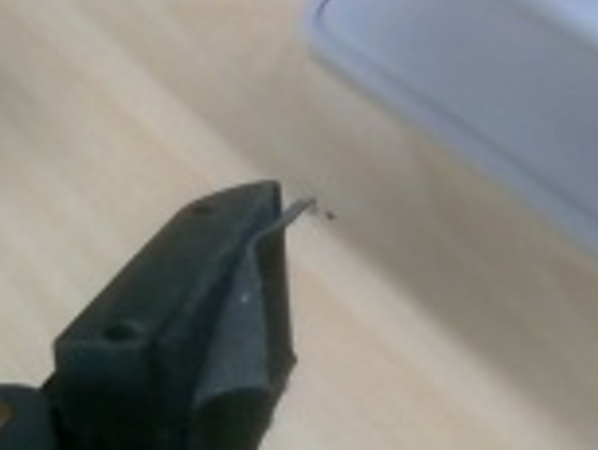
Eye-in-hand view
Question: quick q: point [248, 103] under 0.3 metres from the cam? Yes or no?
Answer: no

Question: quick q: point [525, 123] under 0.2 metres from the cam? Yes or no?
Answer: no

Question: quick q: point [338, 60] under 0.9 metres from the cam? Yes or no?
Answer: yes

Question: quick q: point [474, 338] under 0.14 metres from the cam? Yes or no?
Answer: no

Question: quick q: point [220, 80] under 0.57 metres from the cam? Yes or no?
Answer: yes

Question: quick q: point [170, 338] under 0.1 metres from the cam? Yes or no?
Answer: yes

